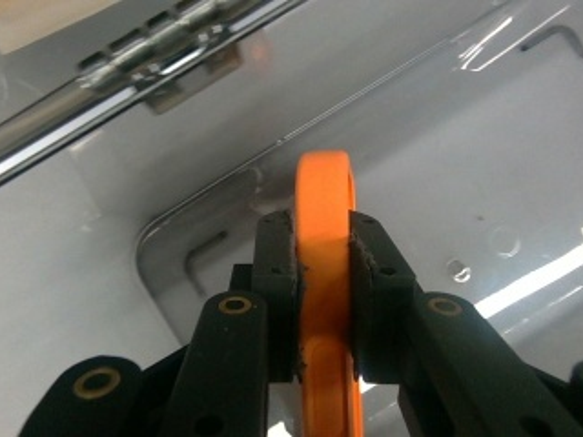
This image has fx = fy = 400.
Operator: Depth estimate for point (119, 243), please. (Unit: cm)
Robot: 16.1 centimetres or so.
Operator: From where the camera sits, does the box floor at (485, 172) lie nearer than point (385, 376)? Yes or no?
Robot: No
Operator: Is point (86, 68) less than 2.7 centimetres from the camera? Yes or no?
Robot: No
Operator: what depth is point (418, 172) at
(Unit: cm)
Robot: Depth: 16.5 centimetres.
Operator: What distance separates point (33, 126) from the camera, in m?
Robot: About 0.068 metres.
